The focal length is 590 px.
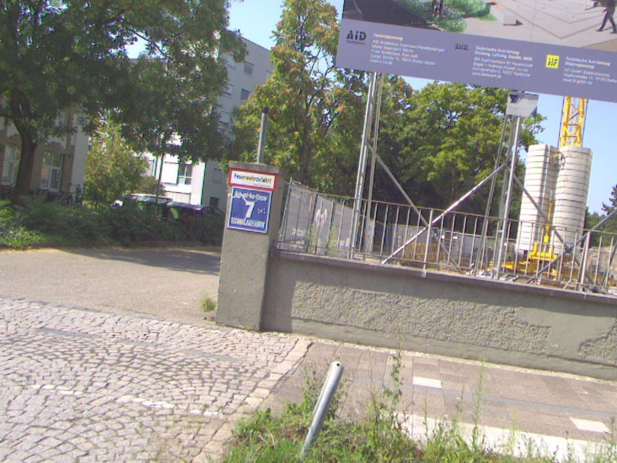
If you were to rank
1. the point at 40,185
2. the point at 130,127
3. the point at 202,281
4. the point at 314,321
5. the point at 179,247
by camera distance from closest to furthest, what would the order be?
the point at 314,321 → the point at 202,281 → the point at 130,127 → the point at 179,247 → the point at 40,185

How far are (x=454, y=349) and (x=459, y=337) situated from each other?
15cm

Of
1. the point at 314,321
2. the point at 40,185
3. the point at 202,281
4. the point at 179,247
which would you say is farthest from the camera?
the point at 40,185

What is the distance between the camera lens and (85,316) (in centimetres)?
711

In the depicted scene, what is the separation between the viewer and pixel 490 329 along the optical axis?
22.7ft

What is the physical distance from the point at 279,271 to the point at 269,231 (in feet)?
1.62

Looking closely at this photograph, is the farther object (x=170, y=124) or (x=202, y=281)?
(x=170, y=124)

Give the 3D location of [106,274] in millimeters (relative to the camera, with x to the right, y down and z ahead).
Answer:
(-3578, 754, 11097)

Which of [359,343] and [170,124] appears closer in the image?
[359,343]

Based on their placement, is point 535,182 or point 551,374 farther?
point 535,182

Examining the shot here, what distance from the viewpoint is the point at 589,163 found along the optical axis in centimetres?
2686

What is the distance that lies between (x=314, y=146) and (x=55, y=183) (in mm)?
16620

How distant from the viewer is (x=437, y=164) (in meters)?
32.0

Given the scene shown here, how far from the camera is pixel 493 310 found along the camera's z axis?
22.6ft

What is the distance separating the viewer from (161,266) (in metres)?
13.7

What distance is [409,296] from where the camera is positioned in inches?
279

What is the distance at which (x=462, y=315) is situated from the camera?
697 cm

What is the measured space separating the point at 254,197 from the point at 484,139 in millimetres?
24559

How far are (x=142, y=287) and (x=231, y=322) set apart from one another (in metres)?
3.16

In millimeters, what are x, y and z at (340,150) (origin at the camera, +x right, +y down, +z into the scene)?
(2221, -5210, 39588)

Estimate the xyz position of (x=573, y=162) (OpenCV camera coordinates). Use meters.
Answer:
(12.59, -3.16, 26.66)

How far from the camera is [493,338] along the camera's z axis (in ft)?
22.6

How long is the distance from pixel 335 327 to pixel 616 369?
343cm
